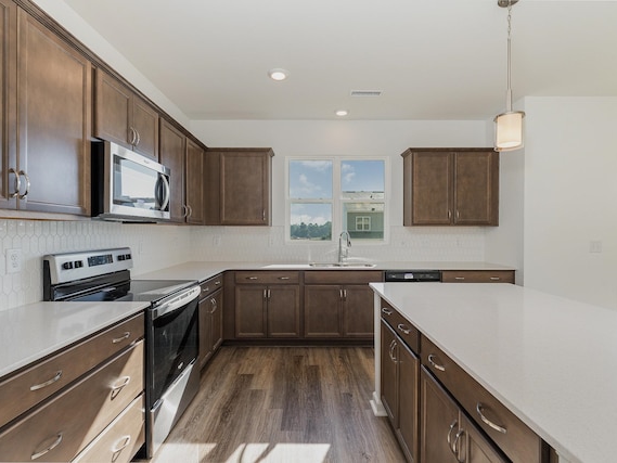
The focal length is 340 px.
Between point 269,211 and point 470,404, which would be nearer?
point 470,404

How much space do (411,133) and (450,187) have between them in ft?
2.84

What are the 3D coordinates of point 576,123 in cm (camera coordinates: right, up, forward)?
(275, 112, 355)

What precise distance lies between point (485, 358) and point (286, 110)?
3.43 m

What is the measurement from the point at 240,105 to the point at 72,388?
3.15m

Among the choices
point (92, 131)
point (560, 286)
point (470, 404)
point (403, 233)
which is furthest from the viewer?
point (403, 233)

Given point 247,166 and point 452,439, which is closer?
point 452,439

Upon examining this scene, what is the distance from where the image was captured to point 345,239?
170 inches

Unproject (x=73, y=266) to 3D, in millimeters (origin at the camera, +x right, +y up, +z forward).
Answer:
(-1394, -205, 2036)

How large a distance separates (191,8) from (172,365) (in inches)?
87.4

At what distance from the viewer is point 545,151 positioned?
3.54 meters

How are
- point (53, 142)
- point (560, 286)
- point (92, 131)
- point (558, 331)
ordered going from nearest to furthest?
point (558, 331), point (53, 142), point (92, 131), point (560, 286)

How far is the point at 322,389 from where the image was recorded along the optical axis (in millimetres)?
2747

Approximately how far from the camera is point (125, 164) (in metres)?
2.06

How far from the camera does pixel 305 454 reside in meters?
1.96

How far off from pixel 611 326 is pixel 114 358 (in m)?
2.14

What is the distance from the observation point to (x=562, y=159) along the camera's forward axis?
3.55 m

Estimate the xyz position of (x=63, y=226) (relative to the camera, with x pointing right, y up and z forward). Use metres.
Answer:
(-1.49, 0.03, 2.09)

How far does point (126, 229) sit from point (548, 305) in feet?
9.78

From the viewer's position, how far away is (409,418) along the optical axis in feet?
5.62

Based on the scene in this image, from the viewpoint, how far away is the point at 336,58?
106 inches

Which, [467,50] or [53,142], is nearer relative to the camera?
[53,142]

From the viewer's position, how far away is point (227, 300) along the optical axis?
3696 millimetres
